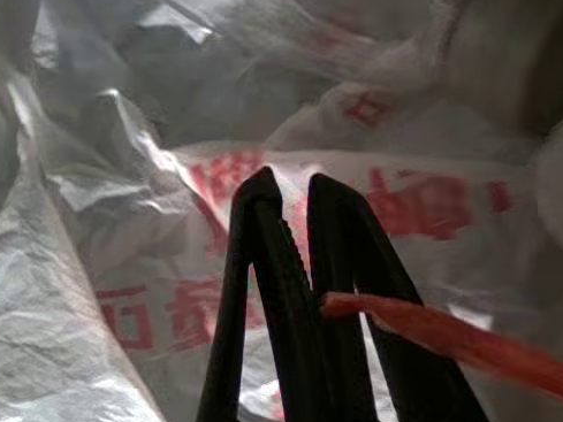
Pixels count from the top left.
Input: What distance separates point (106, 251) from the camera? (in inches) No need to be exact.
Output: 8 in.
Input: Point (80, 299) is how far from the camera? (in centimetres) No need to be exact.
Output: 19 cm.
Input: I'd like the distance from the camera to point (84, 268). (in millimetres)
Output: 194 mm.
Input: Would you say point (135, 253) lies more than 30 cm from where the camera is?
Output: No.
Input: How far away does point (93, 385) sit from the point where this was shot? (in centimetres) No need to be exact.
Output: 18 cm.
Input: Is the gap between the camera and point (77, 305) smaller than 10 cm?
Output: No.
